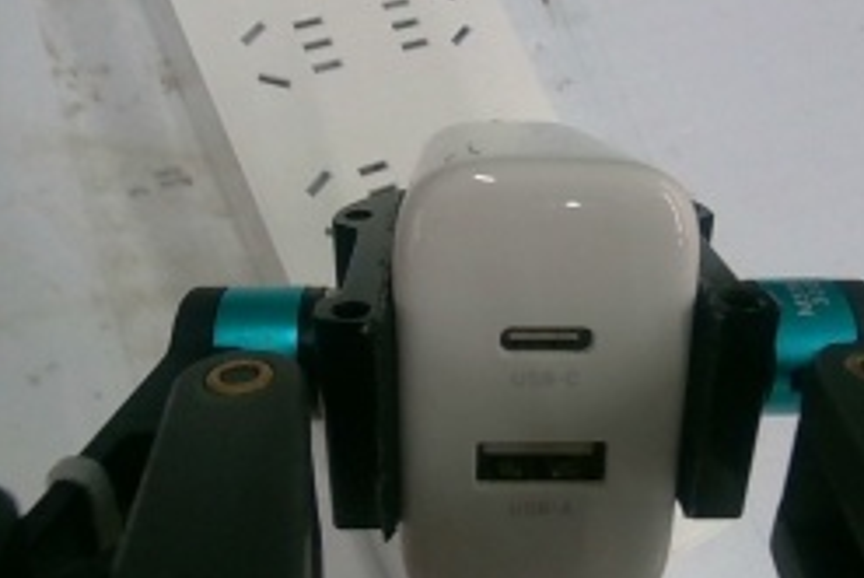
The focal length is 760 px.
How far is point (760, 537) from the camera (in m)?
0.228
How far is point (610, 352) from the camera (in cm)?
8.9
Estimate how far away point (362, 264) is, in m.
0.097
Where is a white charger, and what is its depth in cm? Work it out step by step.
Location: (550, 236)
Edge pixels: (400, 358), (682, 388)
Apparent size = sqrt((682 - 400)**2 + (388 - 358)**2) = 284 px
True size ~ 3.4 cm
Depth = focal length * true size / apparent size = 760 * 3.4 / 284 = 9.1 cm
